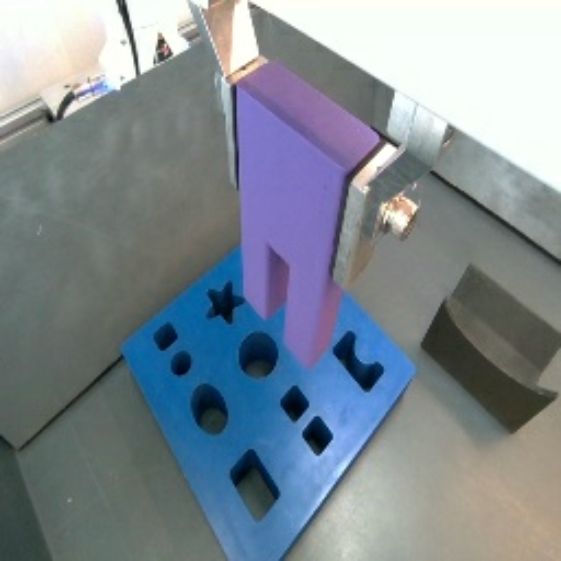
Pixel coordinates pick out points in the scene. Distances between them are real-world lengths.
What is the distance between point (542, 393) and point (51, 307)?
1.657 feet

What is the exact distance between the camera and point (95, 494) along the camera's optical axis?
1.144 feet

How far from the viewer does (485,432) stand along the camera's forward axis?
1.236ft

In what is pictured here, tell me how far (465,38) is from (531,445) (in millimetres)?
427

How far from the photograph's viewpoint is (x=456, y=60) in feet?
0.215

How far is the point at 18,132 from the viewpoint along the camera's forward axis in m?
0.667

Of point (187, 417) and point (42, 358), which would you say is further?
point (42, 358)

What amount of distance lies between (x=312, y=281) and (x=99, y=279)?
1.091ft

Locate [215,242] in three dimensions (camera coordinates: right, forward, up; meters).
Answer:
(-0.081, 0.478, 0.043)

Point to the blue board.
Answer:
(209, 430)

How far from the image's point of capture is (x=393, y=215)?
11.7cm

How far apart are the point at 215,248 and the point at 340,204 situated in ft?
1.230

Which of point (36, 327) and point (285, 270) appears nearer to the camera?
point (285, 270)

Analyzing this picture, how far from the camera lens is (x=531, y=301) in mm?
459

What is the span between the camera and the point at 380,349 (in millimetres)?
370

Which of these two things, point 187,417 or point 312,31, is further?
point 187,417

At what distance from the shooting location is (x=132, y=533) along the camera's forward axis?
33.2 cm

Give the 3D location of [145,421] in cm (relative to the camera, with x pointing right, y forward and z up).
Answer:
(-14.4, 38.4, -11.7)
